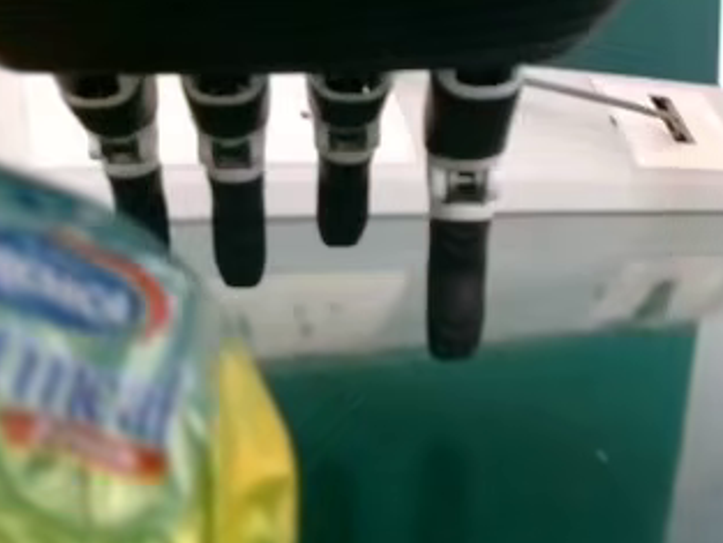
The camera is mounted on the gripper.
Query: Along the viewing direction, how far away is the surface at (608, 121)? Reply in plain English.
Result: The surface at (608, 121) has a depth from the camera of 58.1 centimetres.
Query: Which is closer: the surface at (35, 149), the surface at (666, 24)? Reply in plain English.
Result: Of the surface at (35, 149) and the surface at (666, 24), the camera is closer to the surface at (35, 149).
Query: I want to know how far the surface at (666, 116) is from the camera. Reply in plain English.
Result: As far as I can tell, the surface at (666, 116) is 60.4 centimetres from the camera.
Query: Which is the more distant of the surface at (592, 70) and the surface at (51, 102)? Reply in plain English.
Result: Of the pair the surface at (592, 70) and the surface at (51, 102), the one farther out is the surface at (592, 70).
